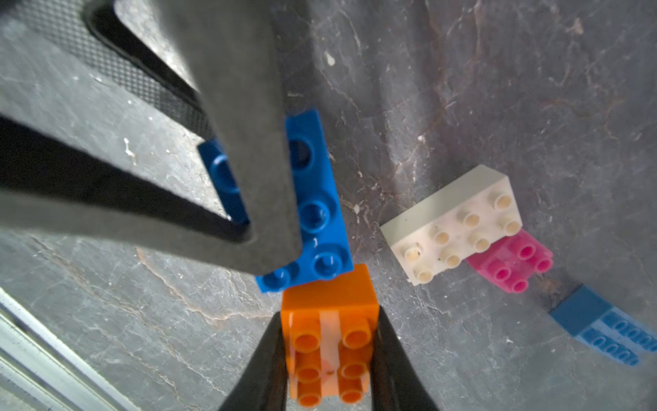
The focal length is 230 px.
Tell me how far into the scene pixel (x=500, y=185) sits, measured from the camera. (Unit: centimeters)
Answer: 11.1 centimeters
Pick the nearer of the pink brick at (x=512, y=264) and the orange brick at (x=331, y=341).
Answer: The orange brick
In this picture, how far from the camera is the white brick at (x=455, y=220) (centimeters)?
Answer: 11.8 centimeters
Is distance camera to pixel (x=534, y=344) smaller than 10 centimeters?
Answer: No
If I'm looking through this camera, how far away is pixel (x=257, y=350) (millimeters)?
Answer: 73 millimeters
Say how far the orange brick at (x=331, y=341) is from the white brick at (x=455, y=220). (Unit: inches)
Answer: 3.3 inches
